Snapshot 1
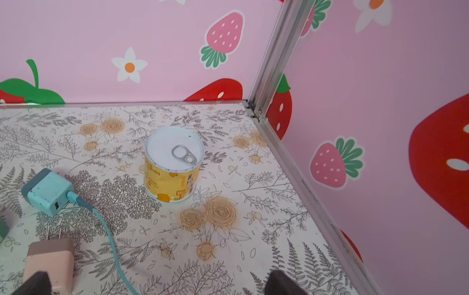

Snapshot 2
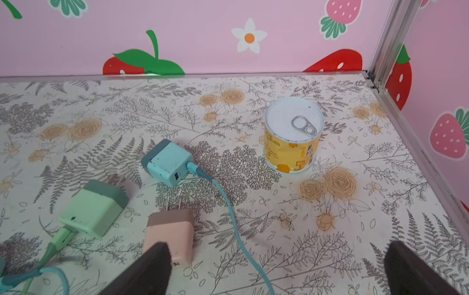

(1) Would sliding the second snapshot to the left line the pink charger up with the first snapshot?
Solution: Yes
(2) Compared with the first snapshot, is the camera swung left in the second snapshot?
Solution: Yes
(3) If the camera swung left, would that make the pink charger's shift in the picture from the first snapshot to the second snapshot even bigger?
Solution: Yes
